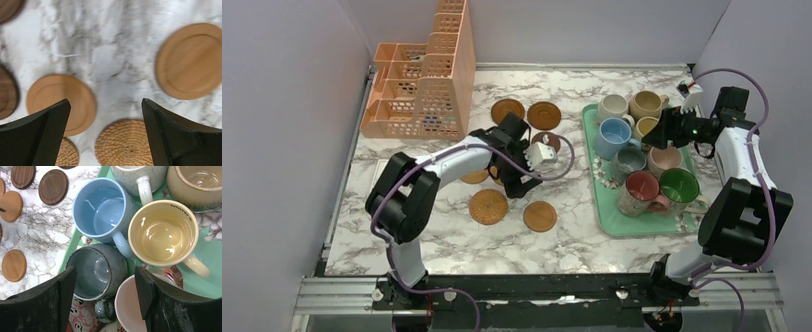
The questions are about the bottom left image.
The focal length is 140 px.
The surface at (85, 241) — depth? roughly 32.1 cm
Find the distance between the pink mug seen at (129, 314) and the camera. roughly 20.1 cm
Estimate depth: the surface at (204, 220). roughly 24.1 cm
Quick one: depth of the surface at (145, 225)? roughly 23.1 cm
